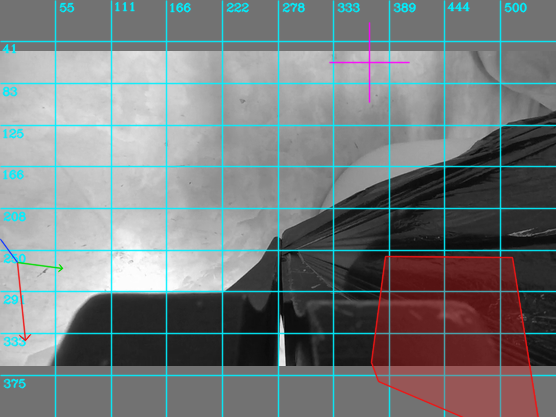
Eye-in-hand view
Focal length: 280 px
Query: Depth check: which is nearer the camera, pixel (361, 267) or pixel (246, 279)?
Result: Pixel (246, 279)
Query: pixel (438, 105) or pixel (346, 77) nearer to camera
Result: Pixel (346, 77)
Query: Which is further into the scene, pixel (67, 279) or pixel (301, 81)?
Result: Pixel (301, 81)
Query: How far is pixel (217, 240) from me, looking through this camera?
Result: About 218 mm
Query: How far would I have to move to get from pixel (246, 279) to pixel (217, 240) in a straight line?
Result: About 133 mm
